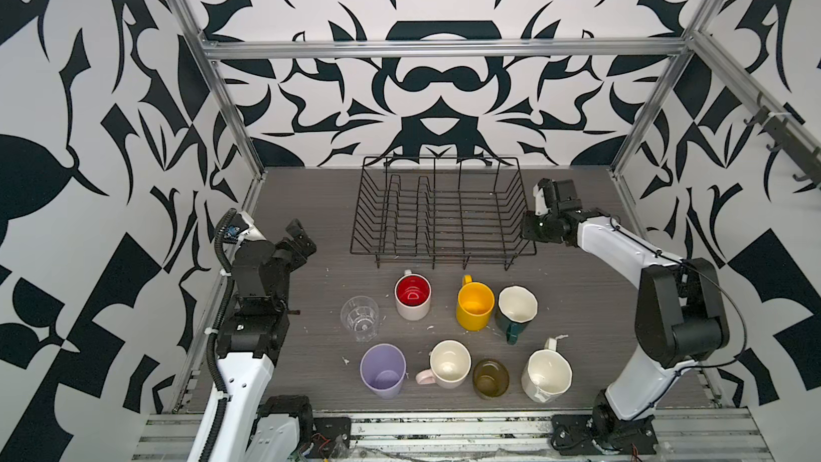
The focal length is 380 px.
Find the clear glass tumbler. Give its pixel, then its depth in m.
(359, 316), 0.910 m
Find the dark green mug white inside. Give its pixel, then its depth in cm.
(518, 304), 85.4 cm
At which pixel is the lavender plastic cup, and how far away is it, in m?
(383, 370), 0.834 m
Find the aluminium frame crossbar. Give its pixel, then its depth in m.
(208, 49), 0.948 m
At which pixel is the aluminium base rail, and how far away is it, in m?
(372, 439), 0.764 m
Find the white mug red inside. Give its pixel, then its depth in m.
(412, 292), 0.937 m
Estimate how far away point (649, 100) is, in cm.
107.4
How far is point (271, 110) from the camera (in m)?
1.113
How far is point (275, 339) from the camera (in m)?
0.538
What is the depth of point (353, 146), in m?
1.226
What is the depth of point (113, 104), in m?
0.697
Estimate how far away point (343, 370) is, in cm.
84.5
